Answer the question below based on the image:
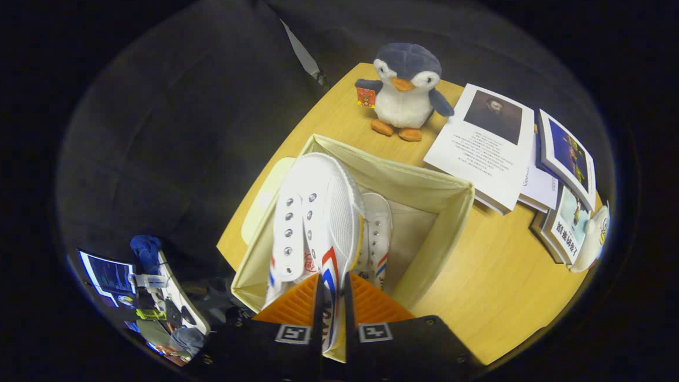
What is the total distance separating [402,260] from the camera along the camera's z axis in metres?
0.301

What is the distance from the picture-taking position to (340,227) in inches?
5.48

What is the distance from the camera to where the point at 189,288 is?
3.068 feet

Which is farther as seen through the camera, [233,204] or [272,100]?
[233,204]

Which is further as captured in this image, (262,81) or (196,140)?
(262,81)

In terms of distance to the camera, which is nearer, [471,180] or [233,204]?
[471,180]

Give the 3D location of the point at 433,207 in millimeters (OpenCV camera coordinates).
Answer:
(146, 29, 271)

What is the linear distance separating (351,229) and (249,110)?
0.832 meters

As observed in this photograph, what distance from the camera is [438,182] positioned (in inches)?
6.97

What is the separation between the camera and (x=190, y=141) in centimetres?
57.3

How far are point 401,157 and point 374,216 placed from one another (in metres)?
0.158

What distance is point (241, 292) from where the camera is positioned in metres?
0.209

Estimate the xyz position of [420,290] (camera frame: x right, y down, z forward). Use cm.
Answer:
(7.9, 10.9, 14.9)

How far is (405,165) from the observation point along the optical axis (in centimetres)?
18.8

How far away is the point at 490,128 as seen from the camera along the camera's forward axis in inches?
9.83

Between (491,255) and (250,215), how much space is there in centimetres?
54.7

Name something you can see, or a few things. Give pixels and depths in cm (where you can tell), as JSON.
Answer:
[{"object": "white canvas shoe", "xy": [321, 216]}, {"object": "plush penguin", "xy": [406, 90], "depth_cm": 24.2}, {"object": "open cream fabric storage box", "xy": [448, 216]}]

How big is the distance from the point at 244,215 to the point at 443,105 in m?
0.522
